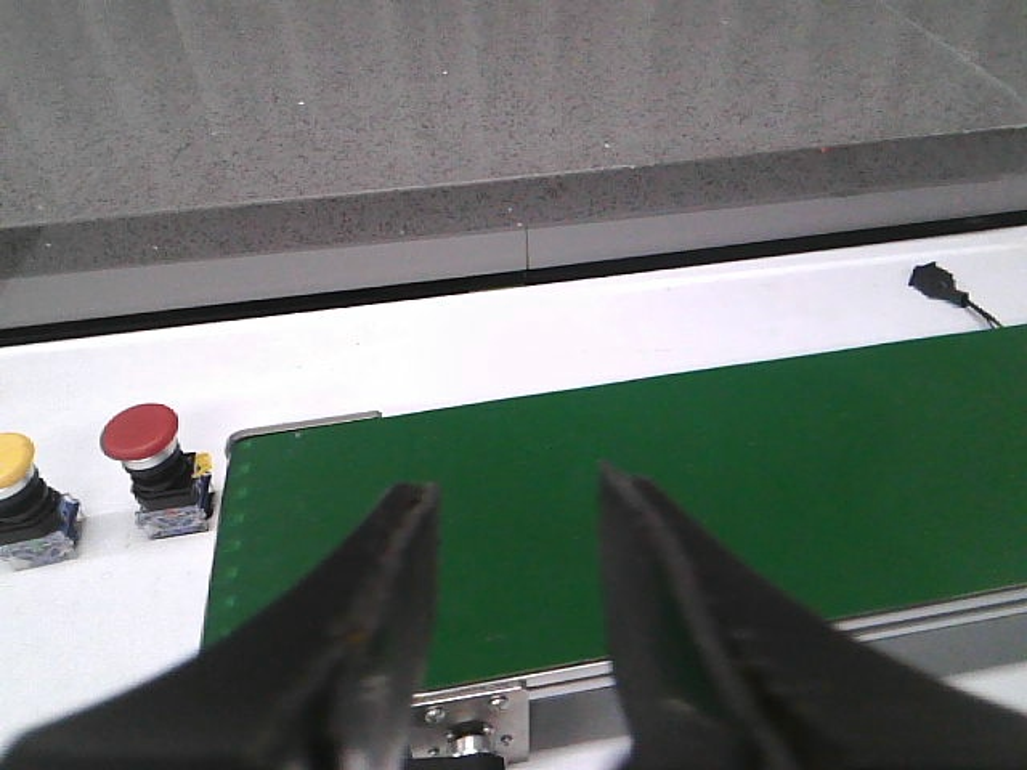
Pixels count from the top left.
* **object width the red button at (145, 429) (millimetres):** 37
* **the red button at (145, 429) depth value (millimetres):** 409
